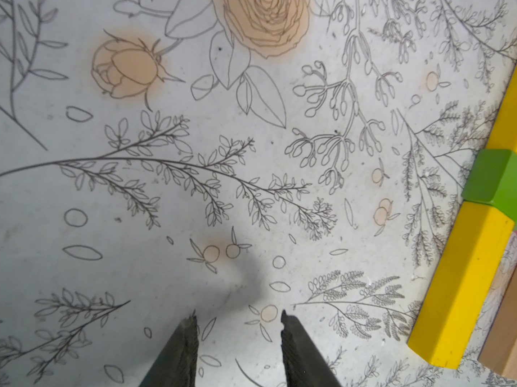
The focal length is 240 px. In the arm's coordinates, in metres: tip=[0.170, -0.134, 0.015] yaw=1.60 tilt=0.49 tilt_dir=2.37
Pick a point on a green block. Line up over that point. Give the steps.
Green block: pixel (503, 184)
Going straight down, the gripper lands at: (227, 315)
Offset right in the image ≈ 0.156 m
Offset up in the image ≈ 0.046 m
Image right, in the arm's axes = (cos(yaw), sin(yaw)) = (cos(1.60), sin(1.60)) = (-0.029, 1.000)
Image up, in the arm's axes = (-sin(yaw), cos(yaw)) = (-1.000, -0.029)
Move = offset right × image right + offset up × image up = 0.156 × (-0.029, 1.000) + 0.046 × (-1.000, -0.029) = (-0.051, 0.155) m
Goal = tip + move = (0.170, -0.134) + (-0.051, 0.155) = (0.119, 0.021) m
Distance to move = √((-0.051)² + 0.155²) = 0.163 m
Lined up to begin with (within 0.02 m)? 0.163 ≥ 0.02, so no
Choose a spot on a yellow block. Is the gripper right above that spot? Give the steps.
Yellow block: pixel (481, 231)
Going straight down, the gripper lands at: (227, 315)
Offset right in the image ≈ 0.145 m
Offset up in the image ≈ 0.023 m
Image right, in the arm's axes = (cos(yaw), sin(yaw)) = (cos(1.60), sin(1.60)) = (-0.029, 1.000)
Image up, in the arm's axes = (-sin(yaw), cos(yaw)) = (-1.000, -0.029)
Move = offset right × image right + offset up × image up = 0.145 × (-0.029, 1.000) + 0.023 × (-1.000, -0.029) = (-0.027, 0.144) m
Goal = tip + move = (0.170, -0.134) + (-0.027, 0.144) = (0.143, 0.010) m
Distance to move = √((-0.027)² + 0.144²) = 0.147 m
Lined up (within 0.02 m)? 0.147 ≥ 0.02, so no
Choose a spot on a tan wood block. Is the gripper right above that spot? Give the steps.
Tan wood block: pixel (510, 367)
Going straight down, the gripper lands at: (227, 315)
Offset right in the image ≈ 0.210 m
Offset up in the image ≈ -0.080 m
Image right, in the arm's axes = (cos(yaw), sin(yaw)) = (cos(1.60), sin(1.60)) = (-0.029, 1.000)
Image up, in the arm's axes = (-sin(yaw), cos(yaw)) = (-1.000, -0.029)
Move = offset right × image right + offset up × image up = 0.210 × (-0.029, 1.000) + (-0.080) × (-1.000, -0.029) = (0.074, 0.212) m
Goal = tip + move = (0.170, -0.134) + (0.074, 0.212) = (0.244, 0.078) m
Distance to move = √(0.074² + 0.212²) = 0.225 m
Lined up (within 0.02 m)? 0.225 ≥ 0.02, so no
